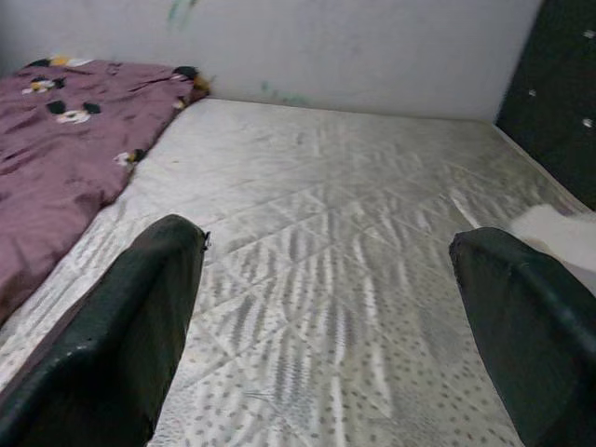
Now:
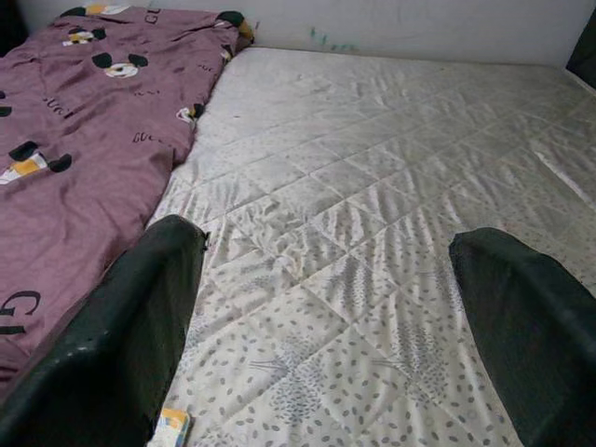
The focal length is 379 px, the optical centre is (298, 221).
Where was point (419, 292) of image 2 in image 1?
[307, 328]
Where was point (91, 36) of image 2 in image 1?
[52, 85]
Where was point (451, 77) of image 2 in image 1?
[388, 129]
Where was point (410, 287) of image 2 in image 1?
[300, 323]
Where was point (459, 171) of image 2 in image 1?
[376, 215]
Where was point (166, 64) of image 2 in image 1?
[118, 112]
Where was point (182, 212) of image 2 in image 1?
[97, 249]
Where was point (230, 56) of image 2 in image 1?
[183, 106]
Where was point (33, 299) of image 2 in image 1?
out of view
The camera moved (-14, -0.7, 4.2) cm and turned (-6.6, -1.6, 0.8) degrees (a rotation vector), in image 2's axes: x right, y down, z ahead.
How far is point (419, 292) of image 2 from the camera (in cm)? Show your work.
Match in image 1: (307, 328)
Lens distortion: small
Corrected for the turn = (307, 328) rotated by (6.6, 1.6, -0.8) degrees = (318, 282)
Disparity in x = 318 − 419 = -101 px
Pixels from centre = 318 − 298 = 20 px
Depth = (focal length × move right − pixels from centre × move ahead) ÷ disparity = (379 × (-14) − 20 × 4.2) ÷ (-101) = (-5306 − 84) ÷ (-101) = -5390 ÷ (-101) = 53.4 cm
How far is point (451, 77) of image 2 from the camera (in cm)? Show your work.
Match in image 1: (388, 129)
Lens distortion: small
Corrected for the turn = (388, 129) rotated by (6.6, 1.6, -0.8) degrees = (401, 79)
Disparity in x = 401 − 451 = -50 px
Pixels from centre = 401 − 298 = 103 px
Depth = (focal length × move right − pixels from centre × move ahead) ÷ disparity = (379 × (-14) − 103 × 4.2) ÷ (-50) = (-5306 − 432.6) ÷ (-50) = -5738.6 ÷ (-50) = 114.8 cm
